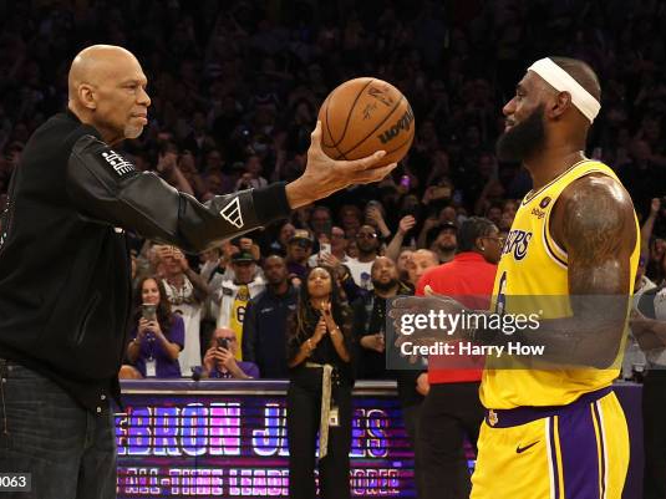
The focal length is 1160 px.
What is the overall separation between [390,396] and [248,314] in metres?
1.31

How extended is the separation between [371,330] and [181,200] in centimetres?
514

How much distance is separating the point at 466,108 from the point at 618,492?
10627 millimetres

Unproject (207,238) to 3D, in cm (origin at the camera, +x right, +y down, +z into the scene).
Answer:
(-35, -3, 320)

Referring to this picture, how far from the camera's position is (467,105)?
14093mm

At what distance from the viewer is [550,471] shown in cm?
359

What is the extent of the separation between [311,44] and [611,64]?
384 cm

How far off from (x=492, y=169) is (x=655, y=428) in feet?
18.8

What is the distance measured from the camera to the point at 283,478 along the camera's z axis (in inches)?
310

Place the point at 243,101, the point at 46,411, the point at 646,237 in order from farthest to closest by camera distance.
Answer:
the point at 243,101
the point at 646,237
the point at 46,411

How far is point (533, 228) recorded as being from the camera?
371 centimetres

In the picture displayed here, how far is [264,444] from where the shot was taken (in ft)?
25.9

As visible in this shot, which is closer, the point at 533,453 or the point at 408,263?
the point at 533,453

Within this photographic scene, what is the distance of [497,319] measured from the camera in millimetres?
3767

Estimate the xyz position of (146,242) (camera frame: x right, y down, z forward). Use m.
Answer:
(-1.62, -0.06, 10.10)

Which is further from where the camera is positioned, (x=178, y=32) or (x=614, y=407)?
(x=178, y=32)

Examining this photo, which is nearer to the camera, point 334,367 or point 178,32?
point 334,367

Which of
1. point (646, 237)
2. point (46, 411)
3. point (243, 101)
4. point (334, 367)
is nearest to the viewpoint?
point (46, 411)

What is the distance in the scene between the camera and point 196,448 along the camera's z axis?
307 inches

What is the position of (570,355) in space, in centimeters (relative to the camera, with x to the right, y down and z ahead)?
(72, 32, 352)

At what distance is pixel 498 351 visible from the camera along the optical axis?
147 inches

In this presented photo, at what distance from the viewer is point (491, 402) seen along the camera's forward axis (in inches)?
150

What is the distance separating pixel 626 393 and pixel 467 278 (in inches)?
62.4
